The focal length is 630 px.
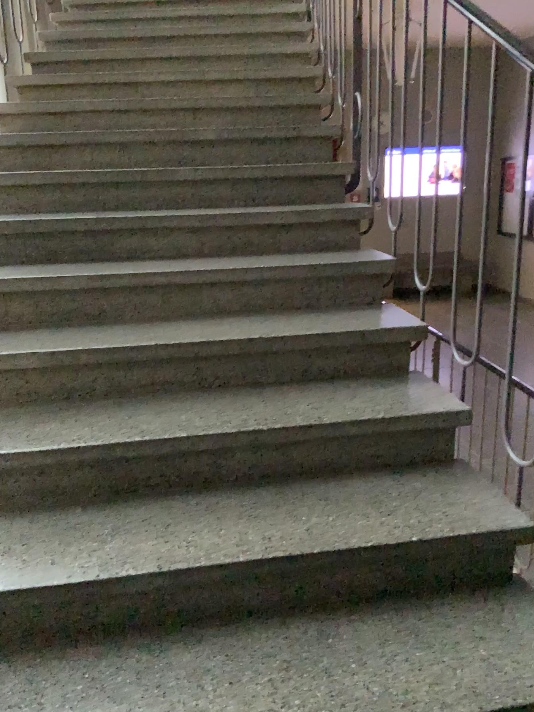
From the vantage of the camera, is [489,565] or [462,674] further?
[489,565]

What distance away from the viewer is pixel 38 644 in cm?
128

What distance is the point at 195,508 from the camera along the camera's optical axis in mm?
1493

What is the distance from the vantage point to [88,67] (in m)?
3.39

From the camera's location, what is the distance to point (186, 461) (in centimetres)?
156

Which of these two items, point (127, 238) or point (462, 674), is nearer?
point (462, 674)

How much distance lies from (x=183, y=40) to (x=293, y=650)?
11.1ft

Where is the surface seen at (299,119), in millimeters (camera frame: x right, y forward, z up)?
(150, 2891, 1088)

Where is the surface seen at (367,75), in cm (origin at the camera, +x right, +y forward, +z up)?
(36, 225, 101)

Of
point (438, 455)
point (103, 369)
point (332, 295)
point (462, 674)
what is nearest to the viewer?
point (462, 674)

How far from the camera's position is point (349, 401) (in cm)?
170

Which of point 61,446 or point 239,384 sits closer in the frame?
point 61,446

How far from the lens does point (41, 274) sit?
2093mm

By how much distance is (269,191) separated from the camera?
2.64 meters

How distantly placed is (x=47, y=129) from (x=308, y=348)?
184 cm

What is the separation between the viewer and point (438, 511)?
1.43 meters

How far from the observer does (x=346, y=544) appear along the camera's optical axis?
134 cm

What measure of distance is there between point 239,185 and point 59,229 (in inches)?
30.6

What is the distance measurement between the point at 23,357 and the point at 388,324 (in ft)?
3.51

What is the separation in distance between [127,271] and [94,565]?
110cm

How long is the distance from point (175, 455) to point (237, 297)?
684 millimetres

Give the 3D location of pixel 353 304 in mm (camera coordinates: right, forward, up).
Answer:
(289, 2117, 175)

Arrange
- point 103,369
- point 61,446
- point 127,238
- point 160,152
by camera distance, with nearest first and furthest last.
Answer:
point 61,446, point 103,369, point 127,238, point 160,152
